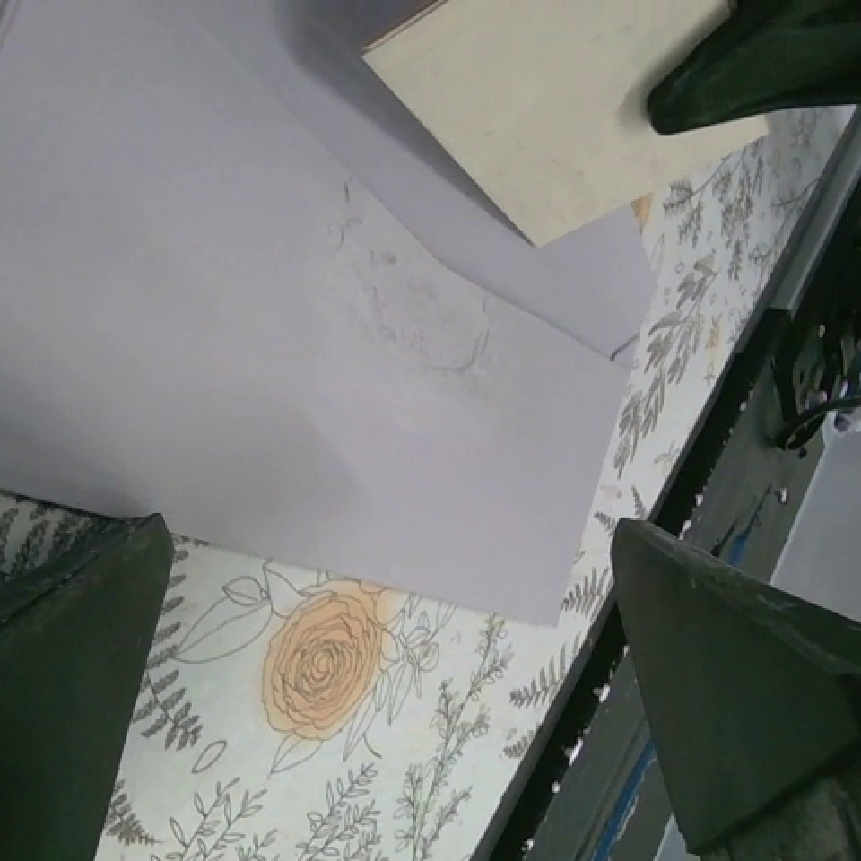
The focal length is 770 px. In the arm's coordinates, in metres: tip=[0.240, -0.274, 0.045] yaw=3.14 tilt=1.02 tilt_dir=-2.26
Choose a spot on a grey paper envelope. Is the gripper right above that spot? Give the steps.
Grey paper envelope: pixel (180, 341)
Going straight down, the gripper lands at: (271, 504)
Gap right in the image ≈ -0.022 m
Gap up in the image ≈ 0.037 m
Image right, in the arm's axes = (cos(yaw), sin(yaw)) = (cos(3.14), sin(3.14)) = (-1.000, 0.002)
Image up, in the arm's axes = (-sin(yaw), cos(yaw)) = (-0.002, -1.000)
Move = gap right × image right + gap up × image up = -0.022 × (-1.000, 0.002) + 0.037 × (-0.002, -1.000) = (0.022, -0.037) m
New position = tip + move = (0.240, -0.274) + (0.022, -0.037) = (0.262, -0.311) m
Distance to move = √(0.022² + (-0.037)²) = 0.043 m
Lined up (within 0.02 m)? 0.043 ≥ 0.02, so no
